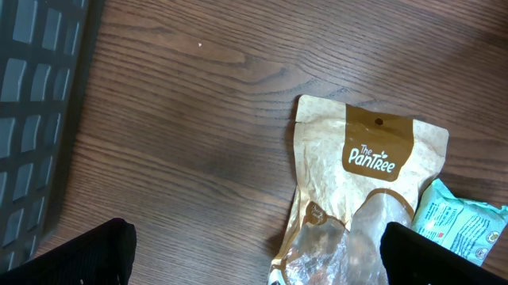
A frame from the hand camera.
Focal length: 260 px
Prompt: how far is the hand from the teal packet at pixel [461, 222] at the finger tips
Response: Around 24.6cm to the teal packet at pixel [461, 222].

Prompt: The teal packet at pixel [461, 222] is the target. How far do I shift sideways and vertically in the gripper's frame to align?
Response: Move the gripper 19.4cm to the right and 10.0cm down.

